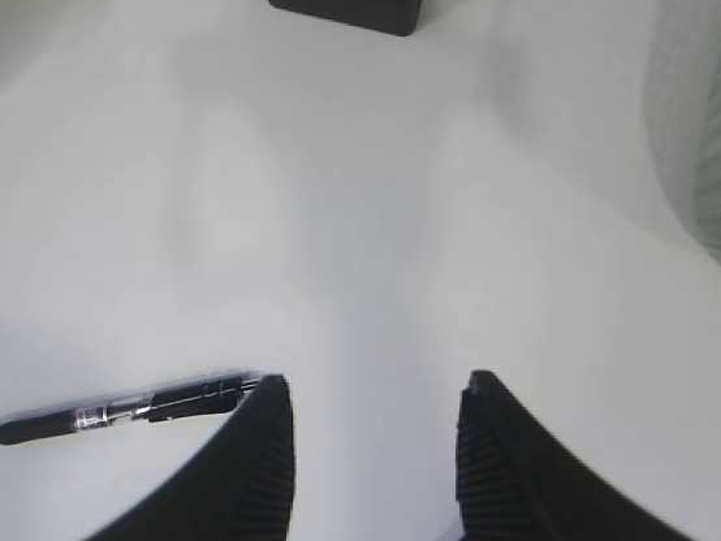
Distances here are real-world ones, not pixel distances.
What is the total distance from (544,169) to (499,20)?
0.075 meters

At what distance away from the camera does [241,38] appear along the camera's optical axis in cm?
31.7

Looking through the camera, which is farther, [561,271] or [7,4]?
[7,4]

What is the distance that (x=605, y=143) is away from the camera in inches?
11.63

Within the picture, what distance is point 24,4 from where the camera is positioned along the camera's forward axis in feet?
1.083

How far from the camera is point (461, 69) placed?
304 mm

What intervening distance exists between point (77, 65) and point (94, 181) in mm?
59

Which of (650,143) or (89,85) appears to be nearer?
(650,143)

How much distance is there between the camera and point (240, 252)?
0.318 m

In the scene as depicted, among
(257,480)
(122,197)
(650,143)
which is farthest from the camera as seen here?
(122,197)

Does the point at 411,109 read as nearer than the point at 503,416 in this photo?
No

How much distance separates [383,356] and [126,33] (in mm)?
207

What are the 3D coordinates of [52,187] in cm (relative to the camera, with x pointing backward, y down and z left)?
(-32.9, -4.2, 15.6)

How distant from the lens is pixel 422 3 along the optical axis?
1.004 feet

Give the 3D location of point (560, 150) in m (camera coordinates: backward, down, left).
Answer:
(-0.298, -0.057, -0.094)

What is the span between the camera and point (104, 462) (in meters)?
0.327

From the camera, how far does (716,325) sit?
11.40 inches

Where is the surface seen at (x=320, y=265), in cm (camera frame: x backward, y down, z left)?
(-31.3, -0.2, 1.9)

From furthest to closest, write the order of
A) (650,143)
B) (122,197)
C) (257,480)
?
(122,197)
(650,143)
(257,480)

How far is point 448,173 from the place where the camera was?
1.000 ft

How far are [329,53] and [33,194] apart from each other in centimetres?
16.7

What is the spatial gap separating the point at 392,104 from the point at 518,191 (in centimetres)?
7.4

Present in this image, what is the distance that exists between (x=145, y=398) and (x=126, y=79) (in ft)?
0.523
